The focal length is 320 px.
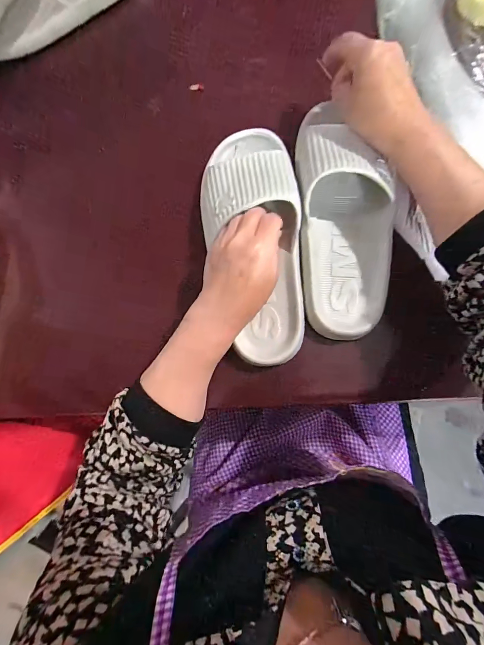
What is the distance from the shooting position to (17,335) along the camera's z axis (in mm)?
426

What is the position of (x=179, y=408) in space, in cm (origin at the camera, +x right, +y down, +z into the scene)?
(-6.3, 8.7, 32.6)

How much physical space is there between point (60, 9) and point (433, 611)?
697mm

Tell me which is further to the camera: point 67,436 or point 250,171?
point 67,436

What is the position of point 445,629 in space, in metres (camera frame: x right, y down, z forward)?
(0.093, 0.141, 0.148)

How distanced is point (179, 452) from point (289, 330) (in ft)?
0.561

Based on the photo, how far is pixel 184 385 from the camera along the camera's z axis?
33.0 cm

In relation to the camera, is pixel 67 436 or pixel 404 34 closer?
pixel 404 34

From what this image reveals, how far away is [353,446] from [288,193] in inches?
17.23

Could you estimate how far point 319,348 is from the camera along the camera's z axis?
61.8cm

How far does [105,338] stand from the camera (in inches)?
20.76

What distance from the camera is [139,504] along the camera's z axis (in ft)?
0.974

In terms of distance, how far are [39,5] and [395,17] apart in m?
0.443

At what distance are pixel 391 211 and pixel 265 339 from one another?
19.3 centimetres

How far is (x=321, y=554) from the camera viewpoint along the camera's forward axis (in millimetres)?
249

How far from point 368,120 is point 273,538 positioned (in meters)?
0.389

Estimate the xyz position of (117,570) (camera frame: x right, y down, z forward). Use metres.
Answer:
(-0.092, 0.184, 0.240)

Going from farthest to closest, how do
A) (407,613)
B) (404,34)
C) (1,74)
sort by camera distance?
(1,74), (404,34), (407,613)

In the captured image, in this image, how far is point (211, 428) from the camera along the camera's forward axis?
612 mm

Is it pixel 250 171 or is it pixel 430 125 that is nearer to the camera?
pixel 430 125

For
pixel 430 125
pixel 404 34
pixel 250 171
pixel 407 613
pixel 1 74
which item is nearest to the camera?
pixel 407 613

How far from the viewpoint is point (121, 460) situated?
307 mm

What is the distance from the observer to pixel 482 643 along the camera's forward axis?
155mm
